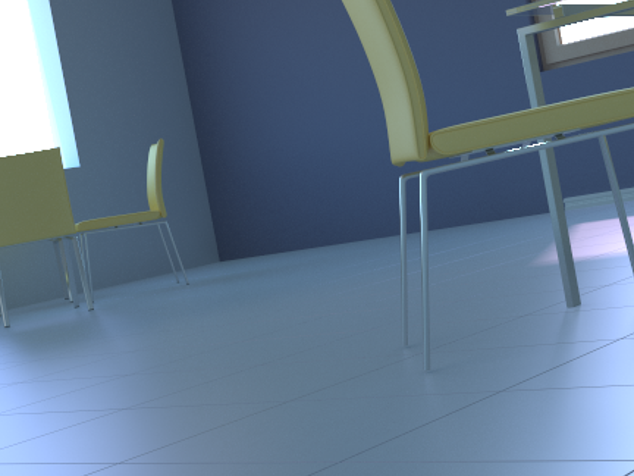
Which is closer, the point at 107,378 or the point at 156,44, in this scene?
the point at 107,378

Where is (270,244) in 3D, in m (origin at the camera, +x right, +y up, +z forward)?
(-0.28, -0.04, 7.94)

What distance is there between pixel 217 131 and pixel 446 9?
1850mm

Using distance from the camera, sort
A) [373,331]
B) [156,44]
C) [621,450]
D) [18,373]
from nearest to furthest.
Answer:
[621,450] < [373,331] < [18,373] < [156,44]

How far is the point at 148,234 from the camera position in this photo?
7.82 meters

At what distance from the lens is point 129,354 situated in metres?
3.23

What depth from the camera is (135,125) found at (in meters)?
7.84

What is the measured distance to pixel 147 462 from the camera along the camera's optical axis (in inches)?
67.7

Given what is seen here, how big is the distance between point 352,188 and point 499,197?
3.21ft

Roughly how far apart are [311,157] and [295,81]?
1.50 feet

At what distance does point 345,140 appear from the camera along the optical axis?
746 cm

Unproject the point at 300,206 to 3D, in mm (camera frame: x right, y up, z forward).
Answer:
(-101, 189, 7751)

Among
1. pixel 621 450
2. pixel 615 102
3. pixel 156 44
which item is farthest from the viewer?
pixel 156 44

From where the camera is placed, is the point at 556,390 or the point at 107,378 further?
the point at 107,378

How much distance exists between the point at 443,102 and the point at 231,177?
1.66 meters

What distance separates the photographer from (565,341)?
83.1 inches

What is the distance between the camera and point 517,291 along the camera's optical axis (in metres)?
3.04

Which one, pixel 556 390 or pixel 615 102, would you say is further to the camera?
pixel 615 102

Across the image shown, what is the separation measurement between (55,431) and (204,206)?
6.07m

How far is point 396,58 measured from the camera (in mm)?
2041

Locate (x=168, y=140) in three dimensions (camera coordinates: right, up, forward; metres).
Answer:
(-0.92, 0.60, 8.03)

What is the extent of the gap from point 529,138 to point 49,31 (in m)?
5.82

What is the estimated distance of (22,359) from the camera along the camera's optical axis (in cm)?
368
